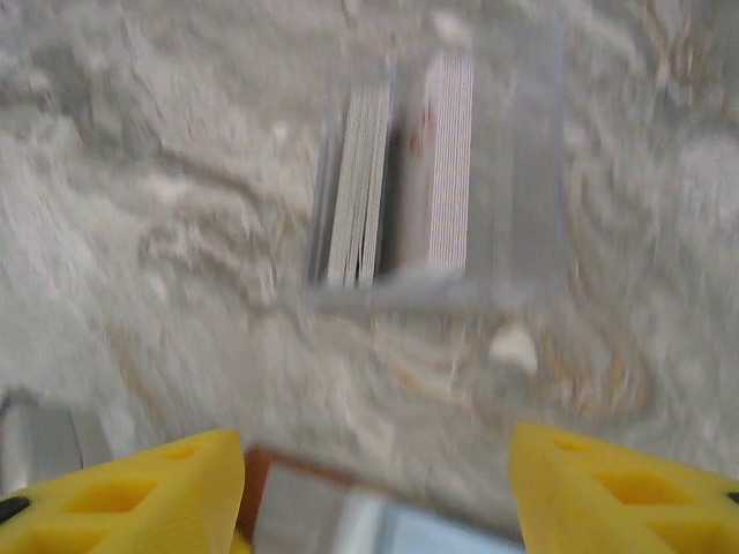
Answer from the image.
**Of the credit cards near 360,191 and the card holder near 494,219, which lies nearer to the camera? Use a full sentence.**
Measured from the camera, the closer of the credit cards near 360,191 and the card holder near 494,219 is the credit cards.

**What distance is the spot at 425,354 from the camera at? Use a full sentence.**
Measured from the camera, the spot at 425,354 is 21.2 centimetres away.

**Estimate the camera's range to the spot at 447,523. Use a full sentence.**
The distance from the camera to the spot at 447,523 is 19.2 centimetres.

**What's the depth of the spot at 607,499 in this frame? Use a full sentence.**
Relative to the camera, the spot at 607,499 sits at a depth of 6.2 centimetres.

**the depth at the spot at 103,267? Use a full sentence.**
Along the camera's viewing axis, the spot at 103,267 is 27.9 centimetres out.

**what is distance of the spot at 540,260 to the camera
Use a full sentence.**
Along the camera's viewing axis, the spot at 540,260 is 20.8 centimetres out.

**The spot at 679,50 is how far from the camera? Use a full sentence.**
The picture puts the spot at 679,50 at a depth of 21.5 centimetres.

**How far do you reckon the card holder near 494,219 is from the credit cards near 360,191? Use a full sentence.**
Between the card holder near 494,219 and the credit cards near 360,191, the distance is 7.8 centimetres.

